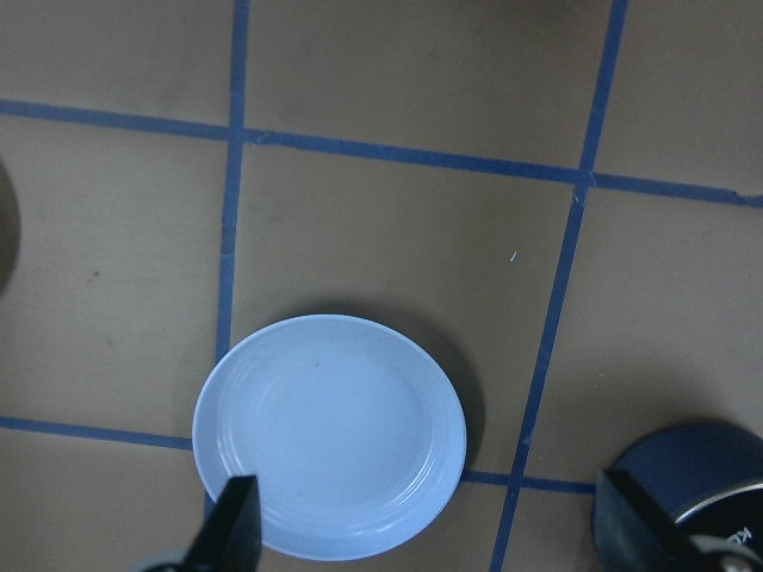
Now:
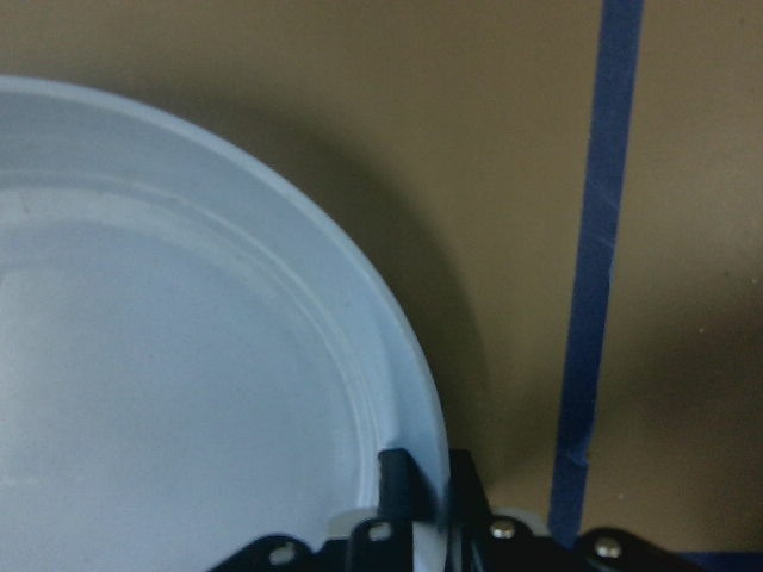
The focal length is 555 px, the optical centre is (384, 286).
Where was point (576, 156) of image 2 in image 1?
[536, 341]
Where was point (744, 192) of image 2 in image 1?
[593, 357]
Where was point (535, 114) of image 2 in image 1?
[524, 326]
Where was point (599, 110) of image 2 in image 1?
[545, 327]
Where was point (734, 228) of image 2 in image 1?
[588, 369]
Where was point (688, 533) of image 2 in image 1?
[565, 474]
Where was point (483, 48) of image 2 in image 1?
[509, 304]
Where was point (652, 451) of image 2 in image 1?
[554, 442]
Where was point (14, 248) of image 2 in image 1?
[338, 353]
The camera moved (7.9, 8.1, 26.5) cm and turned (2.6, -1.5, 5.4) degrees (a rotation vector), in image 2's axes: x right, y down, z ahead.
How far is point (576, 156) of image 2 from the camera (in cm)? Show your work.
In image 1: (536, 341)
Lens distortion: small
Corrected for the turn = (536, 341) rotated by (-2.6, 1.5, -5.4) degrees = (558, 352)
Parallax in y = 352 - 156 = 196 px
Pixels from centre = 352 - 286 = 66 px
Depth = (focal length * move down - pixels from centre * move ahead) / parallax = (555 * 8.1 - 66 * 26.5) / 196 = (4495.5 - 1749) / 196 = 2746.5 / 196 = 14.0 cm
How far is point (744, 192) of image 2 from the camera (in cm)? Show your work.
In image 1: (593, 357)
Lens distortion: small
Corrected for the turn = (593, 357) rotated by (-2.6, 1.5, -5.4) degrees = (618, 363)
Parallax in y = 363 - 192 = 171 px
Pixels from centre = 363 - 286 = 77 px
Depth = (focal length * move down - pixels from centre * move ahead) / parallax = (555 * 8.1 - 77 * 26.5) / 171 = (4495.5 - 2040.5) / 171 = 2455 / 171 = 14.4 cm
